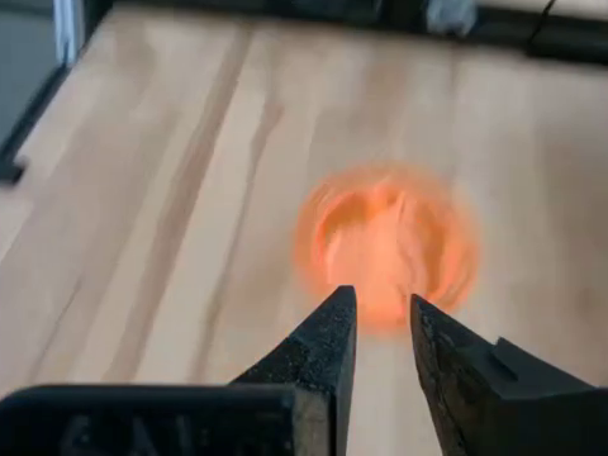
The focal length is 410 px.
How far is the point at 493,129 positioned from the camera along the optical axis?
16.22 inches

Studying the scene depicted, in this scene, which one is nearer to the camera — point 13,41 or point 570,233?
point 570,233

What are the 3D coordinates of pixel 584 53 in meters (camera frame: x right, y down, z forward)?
(0.323, -0.201, 0.446)

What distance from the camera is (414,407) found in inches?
11.15

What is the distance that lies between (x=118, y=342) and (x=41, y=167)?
19.2cm

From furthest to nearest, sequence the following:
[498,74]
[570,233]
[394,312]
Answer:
[498,74]
[570,233]
[394,312]

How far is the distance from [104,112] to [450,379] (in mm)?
444

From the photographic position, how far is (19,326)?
319 millimetres

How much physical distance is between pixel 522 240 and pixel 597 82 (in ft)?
0.82

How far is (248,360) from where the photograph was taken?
30.2cm

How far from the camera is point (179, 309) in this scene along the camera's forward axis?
12.71 inches

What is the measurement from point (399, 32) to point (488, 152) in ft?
0.64

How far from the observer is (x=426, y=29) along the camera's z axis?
0.48 meters

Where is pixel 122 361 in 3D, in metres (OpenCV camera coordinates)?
(-0.130, 0.096, 0.304)

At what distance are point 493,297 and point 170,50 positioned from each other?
1.398 feet

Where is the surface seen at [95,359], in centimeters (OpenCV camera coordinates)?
(-15.0, 9.5, 30.6)

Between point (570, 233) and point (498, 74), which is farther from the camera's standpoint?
point (498, 74)

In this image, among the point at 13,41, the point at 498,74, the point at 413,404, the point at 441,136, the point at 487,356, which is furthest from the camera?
the point at 13,41

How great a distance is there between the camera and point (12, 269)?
0.34 m

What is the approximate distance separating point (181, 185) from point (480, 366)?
352 mm

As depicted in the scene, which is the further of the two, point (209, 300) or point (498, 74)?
point (498, 74)

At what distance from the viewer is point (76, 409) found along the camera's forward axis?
38 millimetres

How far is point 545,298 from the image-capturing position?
320mm
